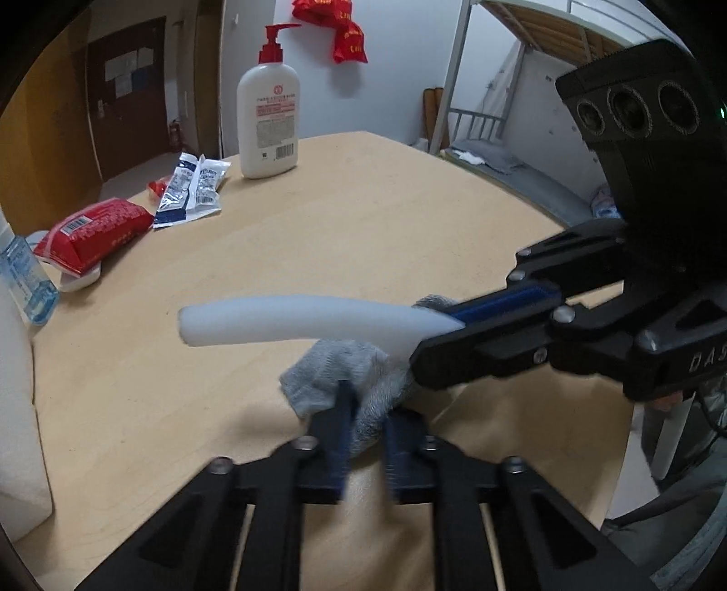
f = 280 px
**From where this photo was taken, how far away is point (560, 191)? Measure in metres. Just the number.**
1.375

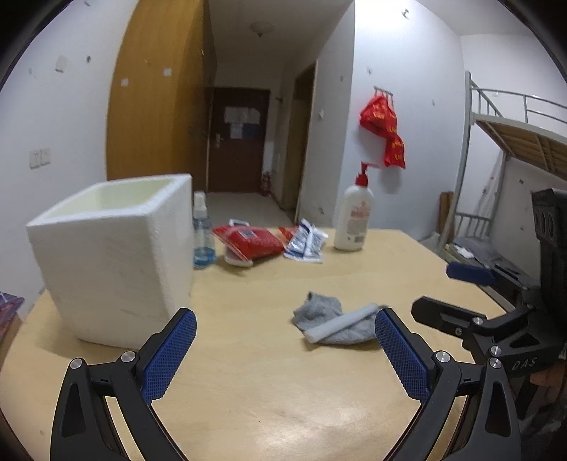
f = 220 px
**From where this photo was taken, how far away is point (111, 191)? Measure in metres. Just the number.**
0.243

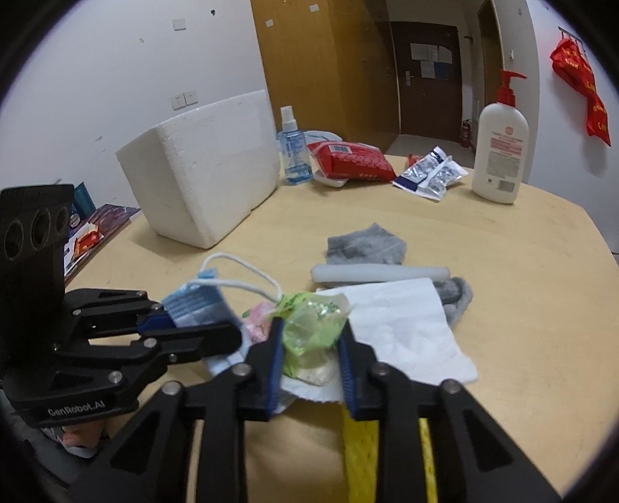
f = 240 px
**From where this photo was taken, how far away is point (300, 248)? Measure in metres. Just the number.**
0.245

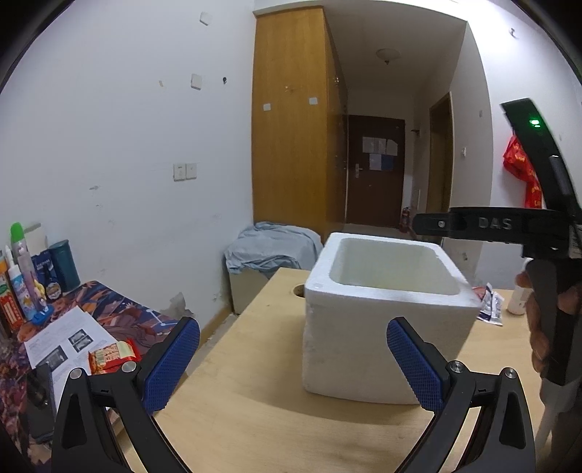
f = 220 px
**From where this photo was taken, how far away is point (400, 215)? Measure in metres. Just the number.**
3.748

